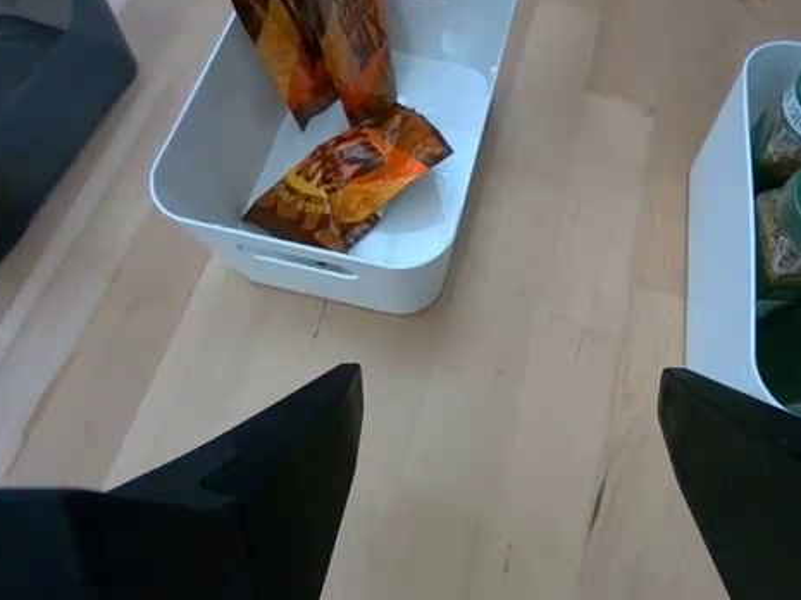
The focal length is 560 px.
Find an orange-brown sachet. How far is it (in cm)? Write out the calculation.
Location: (322, 206)
Endpoints: (317, 149), (380, 219)
Size in pixels = √((380 - 317)² + (219 - 149)²) = 94 px
True size ≈ 5.3 cm
Depth = focal length × true size / size in pixels = 560 × 5.3 / 94 = 31.6 cm
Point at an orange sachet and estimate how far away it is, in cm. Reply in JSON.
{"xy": [360, 80], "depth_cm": 31.6}
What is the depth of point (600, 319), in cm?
31.0
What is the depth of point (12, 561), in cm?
3.6
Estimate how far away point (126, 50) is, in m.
0.352
